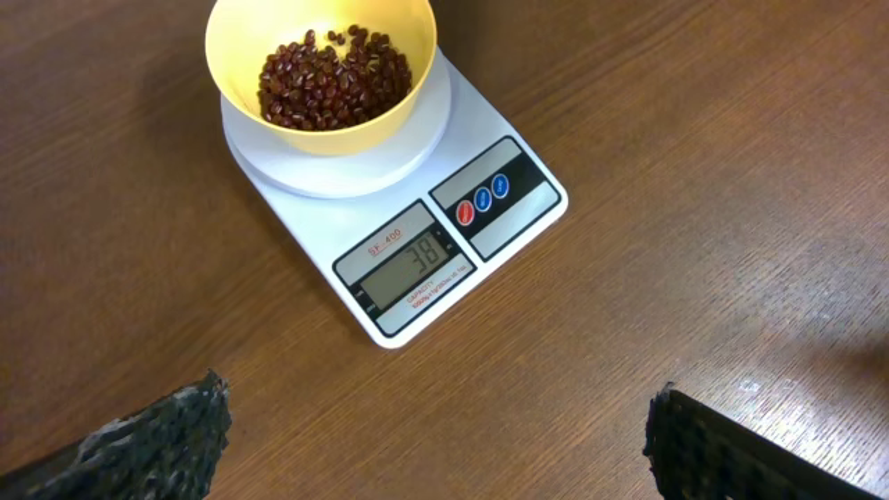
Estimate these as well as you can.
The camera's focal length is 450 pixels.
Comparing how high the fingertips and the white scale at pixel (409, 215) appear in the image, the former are lower.
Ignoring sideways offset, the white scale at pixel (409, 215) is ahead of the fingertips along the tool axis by 18.5 cm.
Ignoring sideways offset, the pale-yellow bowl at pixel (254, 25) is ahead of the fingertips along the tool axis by 21.7 cm.
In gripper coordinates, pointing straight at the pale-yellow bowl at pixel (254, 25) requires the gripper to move up.
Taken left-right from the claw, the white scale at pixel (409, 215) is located 2.2 cm to the left.
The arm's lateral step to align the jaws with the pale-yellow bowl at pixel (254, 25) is 10.9 cm to the left.
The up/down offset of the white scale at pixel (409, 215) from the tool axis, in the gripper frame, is 3.0 cm down.
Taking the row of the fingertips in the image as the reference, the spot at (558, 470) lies below it.
